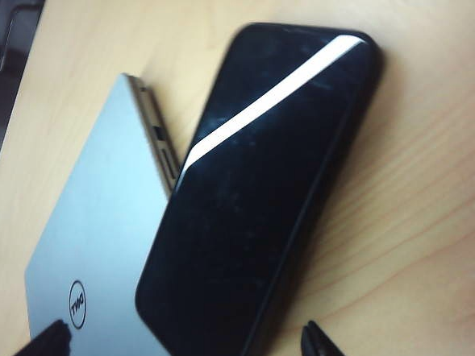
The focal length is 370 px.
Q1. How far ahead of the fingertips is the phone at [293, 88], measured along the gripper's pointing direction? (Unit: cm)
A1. The approach depth from the fingertips to the phone at [293, 88] is about 9.2 centimeters.

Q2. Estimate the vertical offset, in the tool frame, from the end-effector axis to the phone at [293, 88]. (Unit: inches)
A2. In gripper coordinates, the vertical correction needed to align with the phone at [293, 88] is 1.5 inches up.

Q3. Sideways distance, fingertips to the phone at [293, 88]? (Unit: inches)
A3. The off-center distance of the phone at [293, 88] from the gripper centerline is 1.5 inches to the right.

